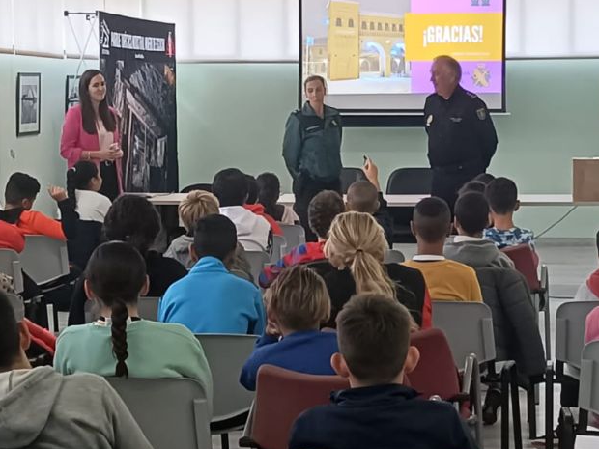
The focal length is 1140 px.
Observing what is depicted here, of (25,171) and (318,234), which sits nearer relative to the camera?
(318,234)

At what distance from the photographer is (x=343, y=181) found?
9.80m

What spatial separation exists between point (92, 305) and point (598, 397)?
1.97 meters

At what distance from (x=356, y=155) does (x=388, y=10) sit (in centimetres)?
160

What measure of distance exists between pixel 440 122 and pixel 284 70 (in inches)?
189

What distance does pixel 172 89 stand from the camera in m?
11.5

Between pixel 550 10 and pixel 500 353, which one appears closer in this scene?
pixel 500 353

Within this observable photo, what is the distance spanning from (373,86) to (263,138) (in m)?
1.47

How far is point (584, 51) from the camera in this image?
38.4 ft

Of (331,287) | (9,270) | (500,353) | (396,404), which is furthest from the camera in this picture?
(9,270)

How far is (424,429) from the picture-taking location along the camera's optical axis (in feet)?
7.32

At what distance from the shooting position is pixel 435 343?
3.50m

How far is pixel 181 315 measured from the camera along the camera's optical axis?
3930mm

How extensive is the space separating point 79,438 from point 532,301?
2.97 m

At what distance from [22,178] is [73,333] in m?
3.12

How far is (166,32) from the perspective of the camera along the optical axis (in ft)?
37.0

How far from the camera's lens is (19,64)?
9.28m

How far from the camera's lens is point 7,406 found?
240 cm

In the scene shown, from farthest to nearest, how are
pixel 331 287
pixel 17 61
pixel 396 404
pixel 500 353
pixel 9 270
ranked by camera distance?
pixel 17 61
pixel 9 270
pixel 500 353
pixel 331 287
pixel 396 404

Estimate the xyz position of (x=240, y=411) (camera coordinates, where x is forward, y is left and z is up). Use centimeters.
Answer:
(372, 19, -61)

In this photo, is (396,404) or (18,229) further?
(18,229)

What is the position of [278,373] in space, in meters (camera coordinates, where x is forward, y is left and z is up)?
(2.93, 0.05, -0.38)

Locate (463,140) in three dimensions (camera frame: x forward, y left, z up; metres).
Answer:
(7.66, -1.10, 0.57)
